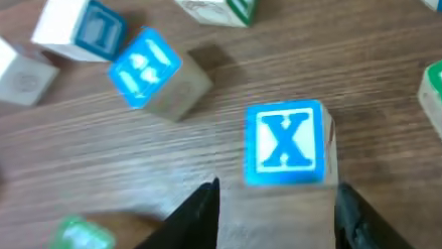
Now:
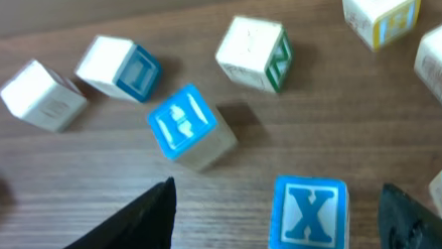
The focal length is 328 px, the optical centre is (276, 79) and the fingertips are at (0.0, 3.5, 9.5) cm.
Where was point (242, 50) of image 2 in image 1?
out of view
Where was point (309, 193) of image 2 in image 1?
[282, 118]
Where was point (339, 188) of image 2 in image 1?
[314, 107]
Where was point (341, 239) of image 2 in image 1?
[321, 159]
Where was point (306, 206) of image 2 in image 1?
[280, 132]
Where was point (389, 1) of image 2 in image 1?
out of view
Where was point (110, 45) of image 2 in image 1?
[62, 5]
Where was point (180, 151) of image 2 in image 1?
[146, 99]
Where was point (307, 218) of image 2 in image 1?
[282, 144]
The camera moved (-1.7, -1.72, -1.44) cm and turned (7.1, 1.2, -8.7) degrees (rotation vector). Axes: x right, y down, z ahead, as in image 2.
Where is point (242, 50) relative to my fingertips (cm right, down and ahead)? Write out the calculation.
Match in image 1: out of view, so can't triangulate
Depth ≈ 17.7 cm
Right of the camera = (x - centre x) × depth / focal length = (242 - 276) × 17.7 / 328 = -1.8 cm
Down from the camera = (y - centre y) × depth / focal length = (50 - 79) × 17.7 / 328 = -1.6 cm
Offset = (right, down, depth) - fingertips = (-1.8, -1.6, 17.7) - (0.0, 3.5, 9.5) = (-1.8, -5.1, 8.2) cm
If I closed now, would that point be between the fingertips? no
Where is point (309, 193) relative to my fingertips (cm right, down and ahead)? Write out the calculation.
Match in image 1: (282, 118)
Lens distortion: small
Without the rotation = (282, 118) rotated by (-7.1, -1.2, 8.7) degrees = (266, 160)
Parallax in x = 266 - 309 = -43 px
Pixels from centre = 266 - 276 = -10 px
Depth = (focal length × move right - pixels from centre × move ahead) / parallax = (328 × (-1.7) - (-10) × (-1.44)) / (-43) = (-557.6 - 14.4) / (-43) = -572 / (-43) = 13.3 cm
Right of the camera = (x - centre x) × depth / focal length = (309 - 276) × 13.3 / 328 = 1.3 cm
Down from the camera = (y - centre y) × depth / focal length = (193 - 79) × 13.3 / 328 = 4.6 cm
Offset = (right, down, depth) - fingertips = (1.3, 4.6, 13.3) - (0.0, 3.5, 9.5) = (1.3, 1.1, 3.8) cm
If I closed now, would that point be between the fingertips? no
